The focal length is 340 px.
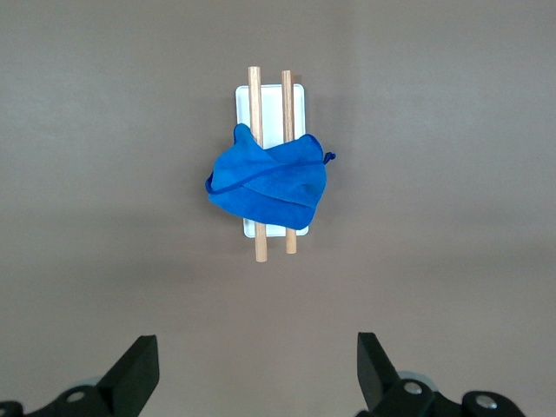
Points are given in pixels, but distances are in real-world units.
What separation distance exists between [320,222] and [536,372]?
0.494 meters

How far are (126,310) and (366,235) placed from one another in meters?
0.430

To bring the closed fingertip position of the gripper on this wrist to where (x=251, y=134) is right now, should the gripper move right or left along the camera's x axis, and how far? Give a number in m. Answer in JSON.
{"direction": "left", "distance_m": 0.025}

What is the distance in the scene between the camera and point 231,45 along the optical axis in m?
0.514

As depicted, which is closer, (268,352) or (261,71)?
(261,71)

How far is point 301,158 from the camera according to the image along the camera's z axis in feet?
1.440

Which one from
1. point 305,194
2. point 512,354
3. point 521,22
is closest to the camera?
point 305,194

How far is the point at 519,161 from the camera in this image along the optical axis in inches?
21.74

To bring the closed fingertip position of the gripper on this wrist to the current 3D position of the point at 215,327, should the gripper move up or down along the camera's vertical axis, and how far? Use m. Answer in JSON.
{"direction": "down", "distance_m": 0.138}

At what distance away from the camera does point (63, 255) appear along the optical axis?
0.559 meters

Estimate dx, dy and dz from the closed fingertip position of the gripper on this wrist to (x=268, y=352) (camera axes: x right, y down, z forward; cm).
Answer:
(-1.1, 18.7, 43.3)

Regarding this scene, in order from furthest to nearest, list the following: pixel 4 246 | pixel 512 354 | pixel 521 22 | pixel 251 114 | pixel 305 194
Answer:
pixel 512 354, pixel 4 246, pixel 521 22, pixel 305 194, pixel 251 114

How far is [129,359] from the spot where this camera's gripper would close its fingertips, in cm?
6.0

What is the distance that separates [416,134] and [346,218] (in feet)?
0.579

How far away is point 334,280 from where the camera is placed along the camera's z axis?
0.579 m

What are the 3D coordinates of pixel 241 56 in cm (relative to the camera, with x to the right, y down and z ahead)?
(-6.1, -24.1, 51.7)

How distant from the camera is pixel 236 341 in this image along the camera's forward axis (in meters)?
0.592

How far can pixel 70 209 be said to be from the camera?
0.547 metres

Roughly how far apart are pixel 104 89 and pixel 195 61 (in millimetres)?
149

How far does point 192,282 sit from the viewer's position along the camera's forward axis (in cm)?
57.3

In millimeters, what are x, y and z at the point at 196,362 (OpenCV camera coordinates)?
(-149, 268, 596)

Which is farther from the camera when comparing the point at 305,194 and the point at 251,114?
the point at 305,194

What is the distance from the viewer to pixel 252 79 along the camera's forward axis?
1.288 feet

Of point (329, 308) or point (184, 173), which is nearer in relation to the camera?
point (184, 173)

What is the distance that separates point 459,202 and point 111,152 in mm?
575

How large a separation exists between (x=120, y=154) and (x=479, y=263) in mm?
629

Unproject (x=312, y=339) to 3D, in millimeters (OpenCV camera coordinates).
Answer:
(56, 225, 595)
